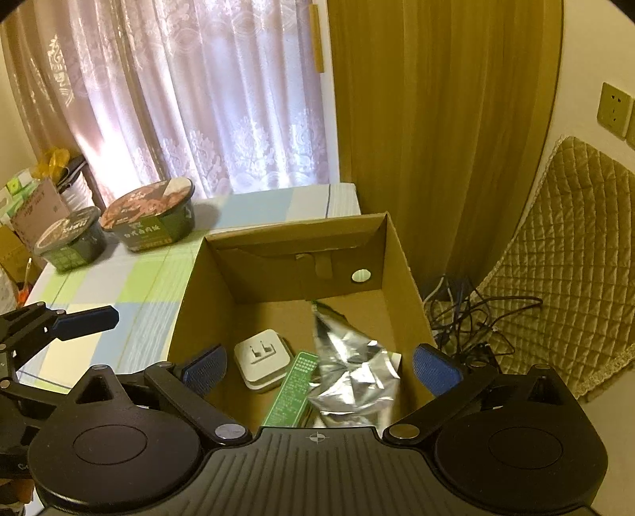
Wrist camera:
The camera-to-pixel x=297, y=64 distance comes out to 105.2 centimetres.
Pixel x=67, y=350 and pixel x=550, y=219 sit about 95.5 centimetres from each other.
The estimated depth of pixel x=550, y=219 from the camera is 46.2 centimetres.
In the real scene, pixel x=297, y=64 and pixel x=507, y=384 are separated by 136.6 centimetres, point to point.
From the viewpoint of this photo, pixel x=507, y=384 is 7.2 centimetres away.
